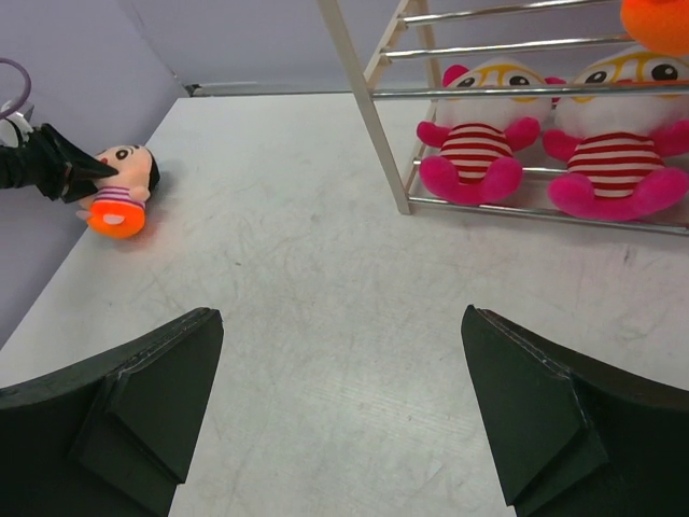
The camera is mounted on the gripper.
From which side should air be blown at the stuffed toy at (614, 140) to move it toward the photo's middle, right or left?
right

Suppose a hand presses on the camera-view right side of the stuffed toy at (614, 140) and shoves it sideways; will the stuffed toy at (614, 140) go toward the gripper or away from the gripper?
toward the gripper

